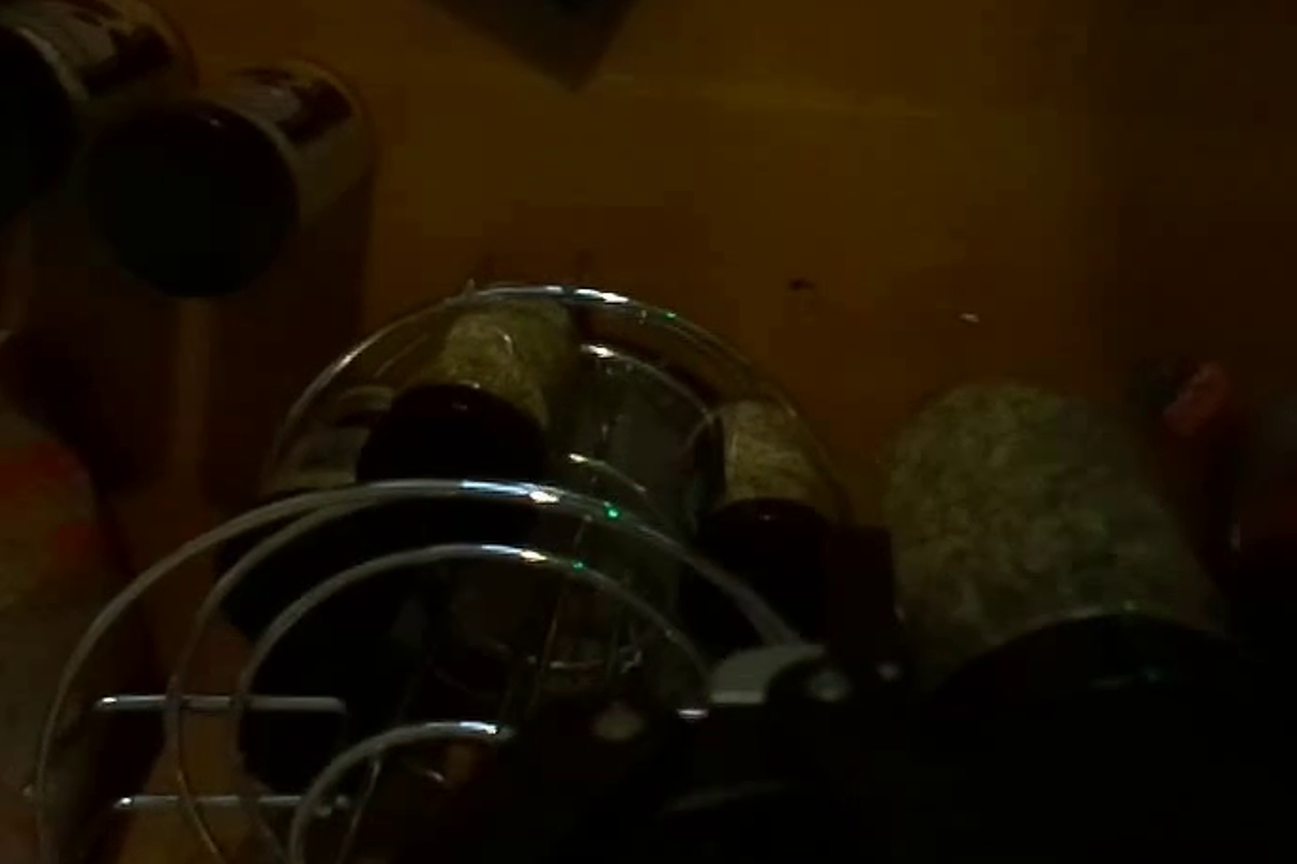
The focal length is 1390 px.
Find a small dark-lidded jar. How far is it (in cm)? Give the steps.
Pixel: (222, 171)
Edge pixels: (193, 99), (274, 260)
Apparent span = √((274 - 193)² + (260 - 99)²) = 180 px
Actual span ≈ 4.1 cm
Distance = focal length × actual span / apparent span = 1390 × 4.1 / 180 = 31.7 cm
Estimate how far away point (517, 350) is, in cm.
40.3
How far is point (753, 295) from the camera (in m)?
0.44
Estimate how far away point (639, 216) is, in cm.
42.5
